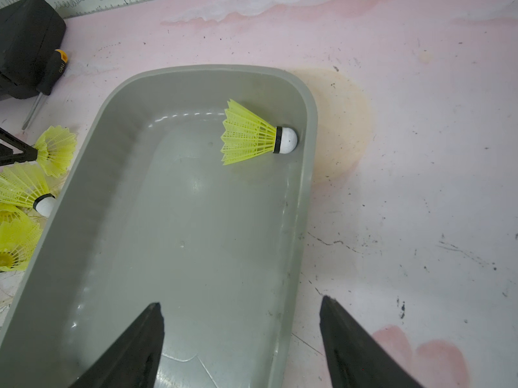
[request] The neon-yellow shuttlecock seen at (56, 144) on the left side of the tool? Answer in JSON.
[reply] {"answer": true}
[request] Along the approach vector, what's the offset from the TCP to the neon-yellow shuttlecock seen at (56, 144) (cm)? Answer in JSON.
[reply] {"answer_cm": 26.9}
